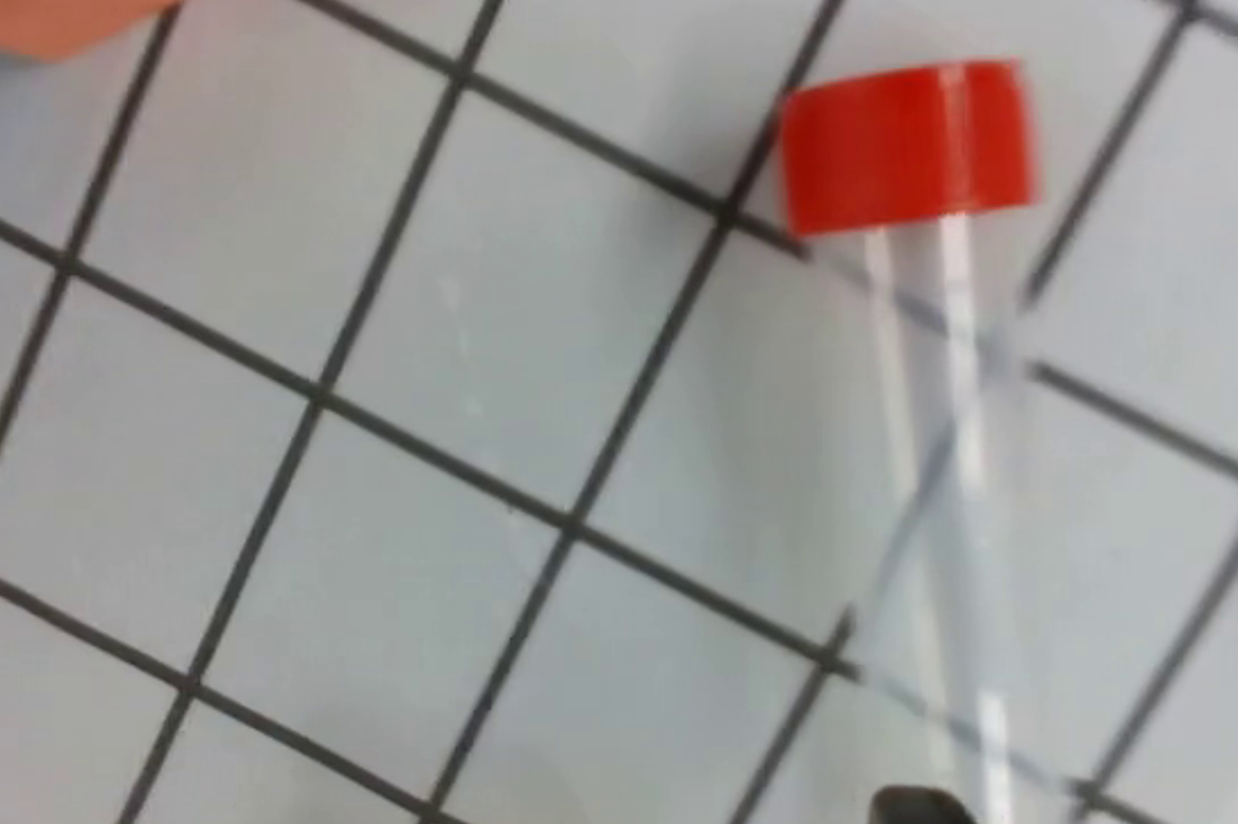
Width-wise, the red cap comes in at 18 mm.
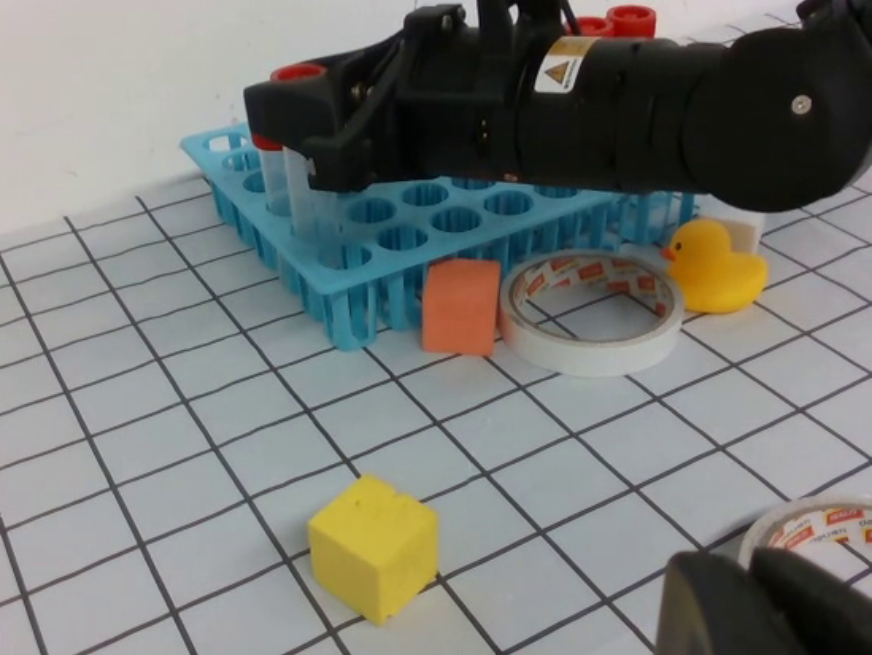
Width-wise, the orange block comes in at 37 mm.
